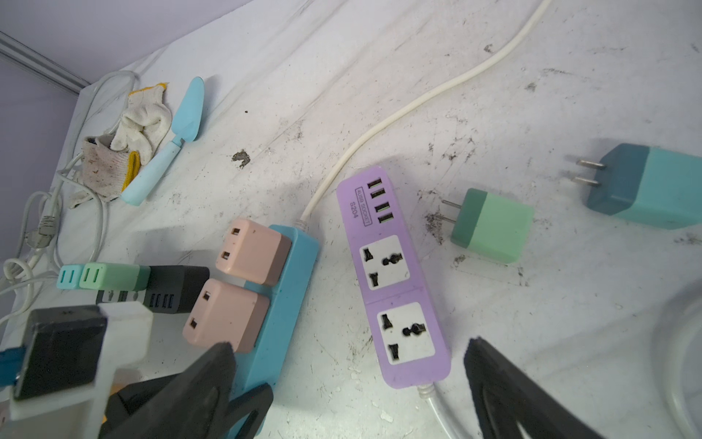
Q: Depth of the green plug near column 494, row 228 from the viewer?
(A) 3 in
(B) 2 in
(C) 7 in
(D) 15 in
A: (C) 7 in
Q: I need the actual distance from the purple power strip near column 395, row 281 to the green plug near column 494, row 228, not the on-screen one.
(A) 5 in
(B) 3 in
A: (B) 3 in
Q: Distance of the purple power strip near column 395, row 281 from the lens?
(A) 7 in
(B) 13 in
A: (A) 7 in
